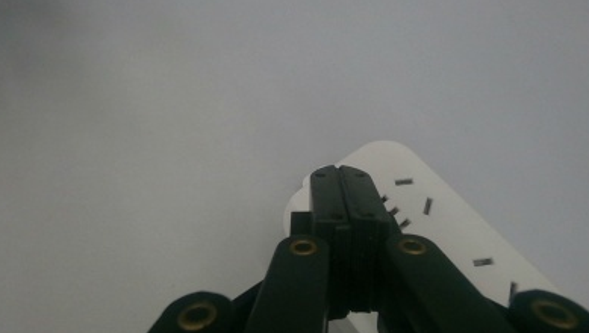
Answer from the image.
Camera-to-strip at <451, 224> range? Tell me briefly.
Around 12.8 cm.
